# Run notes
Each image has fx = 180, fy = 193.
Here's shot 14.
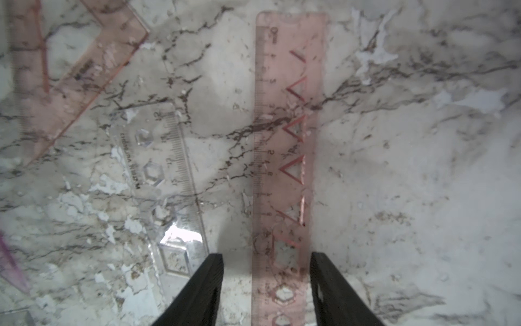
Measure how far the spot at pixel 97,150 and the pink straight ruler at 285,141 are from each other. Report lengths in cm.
9.3 centimetres
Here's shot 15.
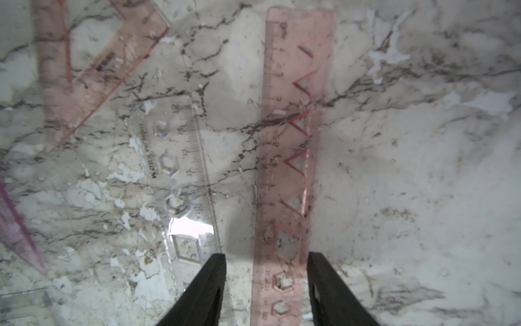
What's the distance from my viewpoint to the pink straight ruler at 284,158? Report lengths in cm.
9.4 centimetres
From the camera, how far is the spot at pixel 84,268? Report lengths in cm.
11.0 centimetres
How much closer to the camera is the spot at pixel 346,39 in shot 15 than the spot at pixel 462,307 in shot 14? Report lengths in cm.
2.2 centimetres
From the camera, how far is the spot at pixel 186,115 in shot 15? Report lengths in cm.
9.0 centimetres
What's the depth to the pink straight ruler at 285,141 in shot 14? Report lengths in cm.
8.8 centimetres
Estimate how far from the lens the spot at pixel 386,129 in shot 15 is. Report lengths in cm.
9.0 centimetres
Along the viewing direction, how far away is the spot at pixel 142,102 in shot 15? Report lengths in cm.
8.9 centimetres
